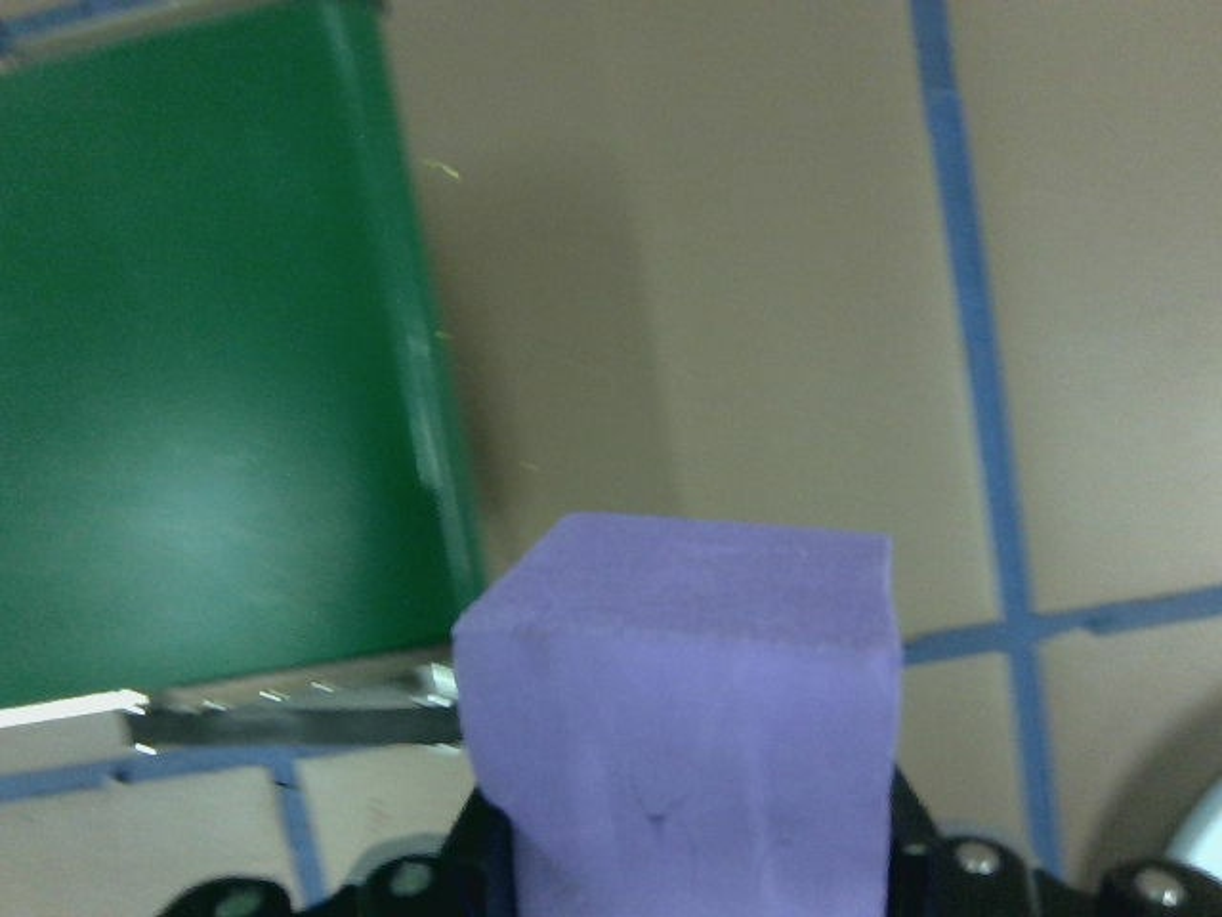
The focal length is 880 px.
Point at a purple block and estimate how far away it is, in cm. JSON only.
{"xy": [686, 719], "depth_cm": 12.0}
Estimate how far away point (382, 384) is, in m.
0.204
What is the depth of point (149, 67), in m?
0.197
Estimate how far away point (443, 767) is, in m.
0.294
